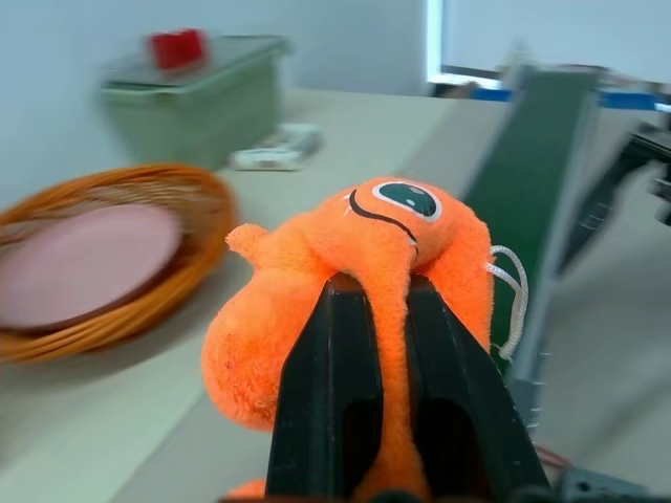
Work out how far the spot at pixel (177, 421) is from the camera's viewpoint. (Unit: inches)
12 in.
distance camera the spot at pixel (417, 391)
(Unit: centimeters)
6 cm.
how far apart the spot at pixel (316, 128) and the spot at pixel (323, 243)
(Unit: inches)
23 in.
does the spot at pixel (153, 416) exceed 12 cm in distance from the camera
Yep.
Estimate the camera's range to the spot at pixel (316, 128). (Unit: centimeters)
65 cm.
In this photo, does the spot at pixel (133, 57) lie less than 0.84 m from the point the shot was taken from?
Yep.
